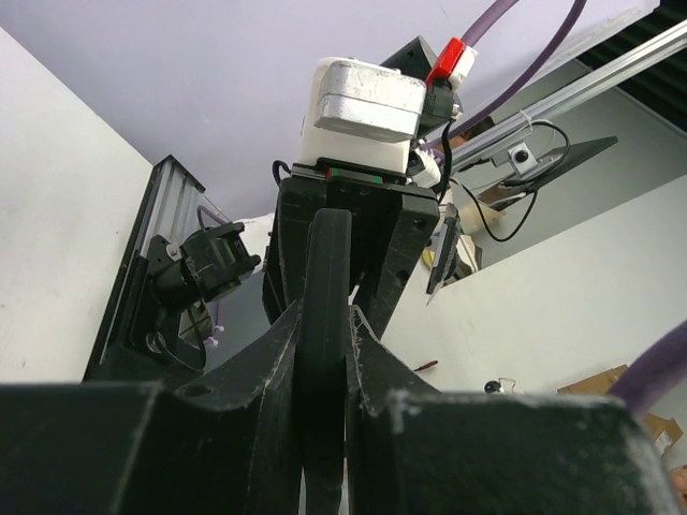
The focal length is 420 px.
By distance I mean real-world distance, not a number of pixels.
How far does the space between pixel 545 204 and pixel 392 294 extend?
287.2 centimetres

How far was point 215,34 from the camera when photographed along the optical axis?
25.11 inches

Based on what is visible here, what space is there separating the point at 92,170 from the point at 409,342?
219.6 cm

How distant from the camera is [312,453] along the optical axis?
99 mm

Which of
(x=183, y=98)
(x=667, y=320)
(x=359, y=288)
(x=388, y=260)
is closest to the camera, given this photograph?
(x=388, y=260)

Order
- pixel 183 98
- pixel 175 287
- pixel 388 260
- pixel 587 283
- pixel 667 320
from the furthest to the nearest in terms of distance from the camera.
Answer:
pixel 587 283 > pixel 667 320 > pixel 183 98 > pixel 175 287 > pixel 388 260

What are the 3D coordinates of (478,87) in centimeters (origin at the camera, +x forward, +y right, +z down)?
(82.6, 27.0, -34.4)

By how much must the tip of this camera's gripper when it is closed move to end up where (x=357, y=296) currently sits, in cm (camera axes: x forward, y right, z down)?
(10.3, 1.5, 0.3)

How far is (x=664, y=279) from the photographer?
2.108 meters

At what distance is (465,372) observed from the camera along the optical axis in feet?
7.523

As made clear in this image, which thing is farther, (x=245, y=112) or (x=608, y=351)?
(x=608, y=351)

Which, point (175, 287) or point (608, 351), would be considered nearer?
point (175, 287)

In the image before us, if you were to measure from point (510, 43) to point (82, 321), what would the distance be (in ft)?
2.703

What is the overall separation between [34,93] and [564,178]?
2.973 m

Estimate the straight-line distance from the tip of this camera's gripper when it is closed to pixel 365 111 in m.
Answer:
0.090

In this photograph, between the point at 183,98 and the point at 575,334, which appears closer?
the point at 183,98

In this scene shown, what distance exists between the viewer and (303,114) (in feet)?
2.497

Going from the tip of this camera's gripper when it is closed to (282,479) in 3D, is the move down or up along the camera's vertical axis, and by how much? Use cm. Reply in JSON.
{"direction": "down", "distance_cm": 2.6}

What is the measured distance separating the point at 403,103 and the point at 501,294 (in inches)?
97.54

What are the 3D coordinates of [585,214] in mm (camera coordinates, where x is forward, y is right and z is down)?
(2554, 1491, -294)

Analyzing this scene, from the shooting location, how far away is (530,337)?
2246 millimetres

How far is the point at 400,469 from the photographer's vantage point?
3.1 centimetres

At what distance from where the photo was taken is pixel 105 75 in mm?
641

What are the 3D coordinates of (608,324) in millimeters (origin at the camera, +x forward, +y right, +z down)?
(2105, 1344, 314)

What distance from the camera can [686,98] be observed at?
2.555 meters

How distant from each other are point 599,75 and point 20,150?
34.67 inches

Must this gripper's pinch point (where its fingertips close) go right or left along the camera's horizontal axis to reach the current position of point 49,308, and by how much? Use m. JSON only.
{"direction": "left", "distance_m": 0.290}
